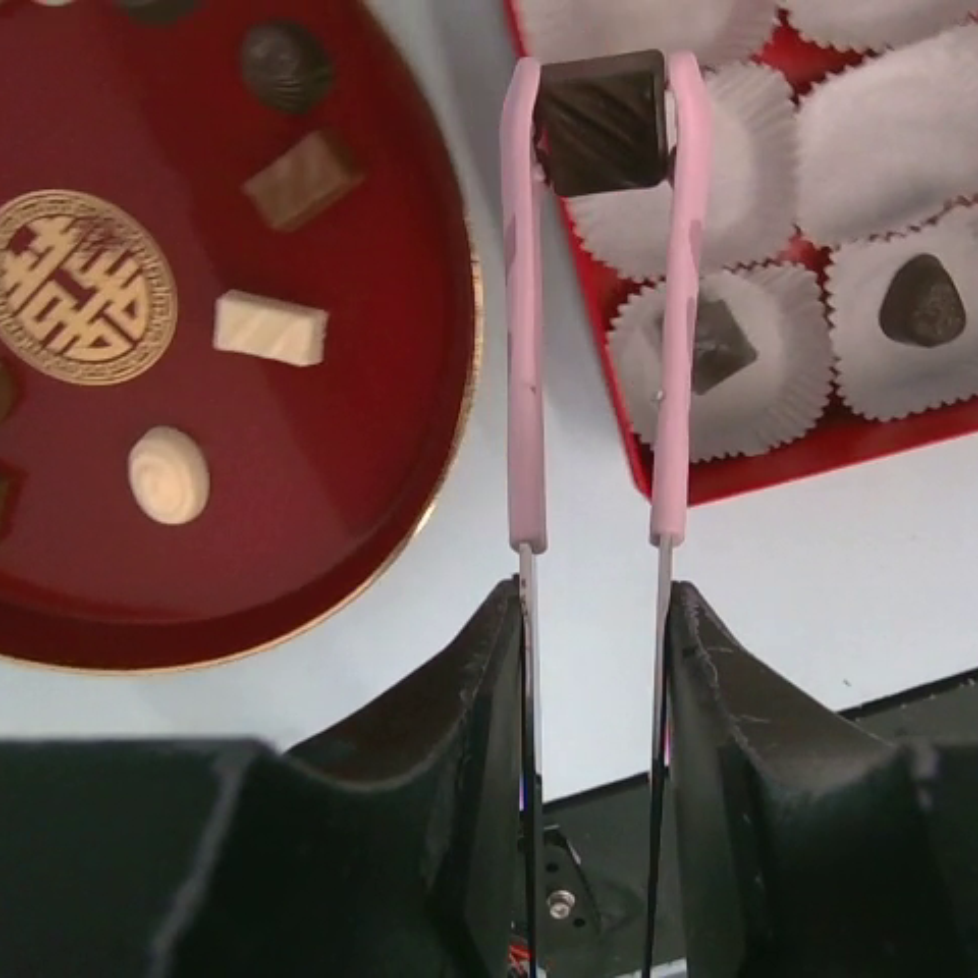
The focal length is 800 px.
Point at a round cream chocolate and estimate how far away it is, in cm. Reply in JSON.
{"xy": [168, 467], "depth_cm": 30.5}
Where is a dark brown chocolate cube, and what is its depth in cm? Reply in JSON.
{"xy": [604, 141], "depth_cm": 15.6}
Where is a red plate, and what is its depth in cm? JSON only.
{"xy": [82, 100], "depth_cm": 27.1}
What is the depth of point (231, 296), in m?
0.29
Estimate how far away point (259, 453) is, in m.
0.32
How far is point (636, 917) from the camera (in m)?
0.41
